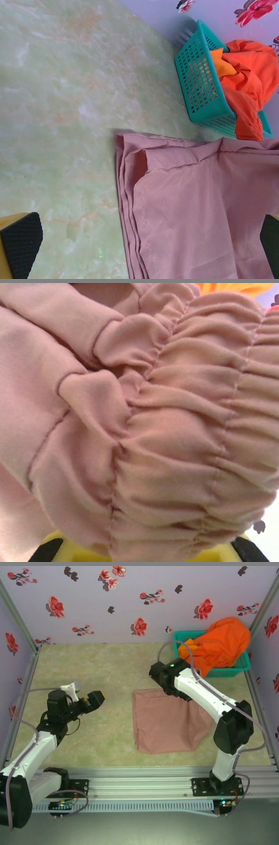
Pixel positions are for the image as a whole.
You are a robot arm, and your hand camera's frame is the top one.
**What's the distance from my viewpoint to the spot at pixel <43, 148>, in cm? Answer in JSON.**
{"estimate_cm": 25.7}

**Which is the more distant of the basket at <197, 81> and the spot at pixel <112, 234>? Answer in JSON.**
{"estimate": "basket at <197, 81>"}

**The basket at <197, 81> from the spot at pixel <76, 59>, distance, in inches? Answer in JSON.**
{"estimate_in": 11.4}

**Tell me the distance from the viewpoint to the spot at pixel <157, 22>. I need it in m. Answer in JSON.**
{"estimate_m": 0.571}

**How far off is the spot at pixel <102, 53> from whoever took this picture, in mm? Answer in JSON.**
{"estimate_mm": 394}

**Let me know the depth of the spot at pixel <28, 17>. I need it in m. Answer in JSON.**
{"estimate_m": 0.307}

